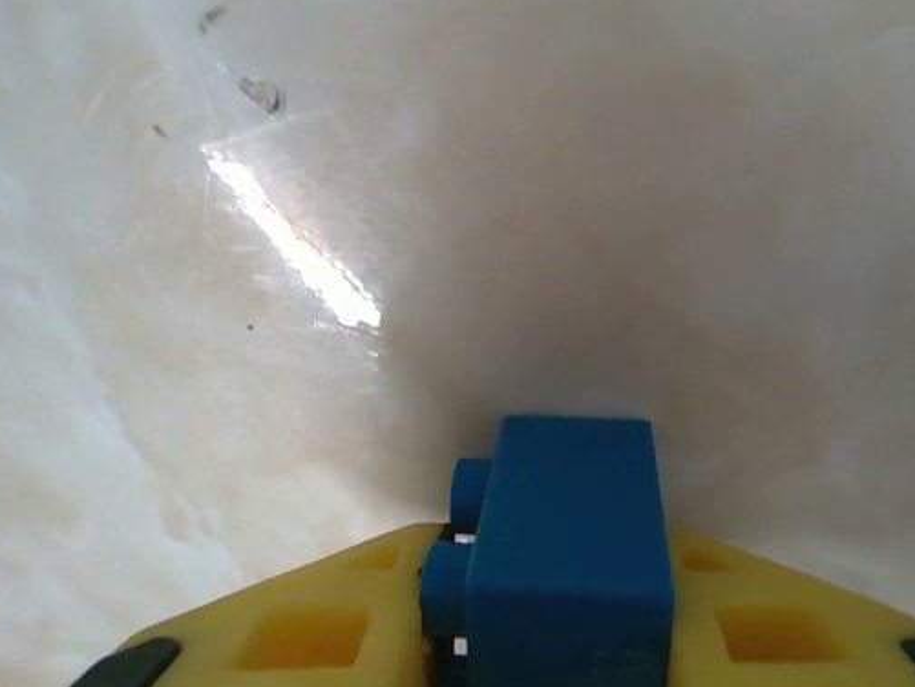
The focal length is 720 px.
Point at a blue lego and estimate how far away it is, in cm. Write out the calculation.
Position in the image: (557, 547)
Edge pixels: (424, 569), (671, 569)
Apparent size = 671 − 424 = 247 px
Physical size ≈ 2.5 cm
Depth = focal length × physical size / apparent size = 720 × 2.5 / 247 = 7.3 cm
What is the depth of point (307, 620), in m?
0.069
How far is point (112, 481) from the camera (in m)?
0.105
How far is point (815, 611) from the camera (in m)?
0.069
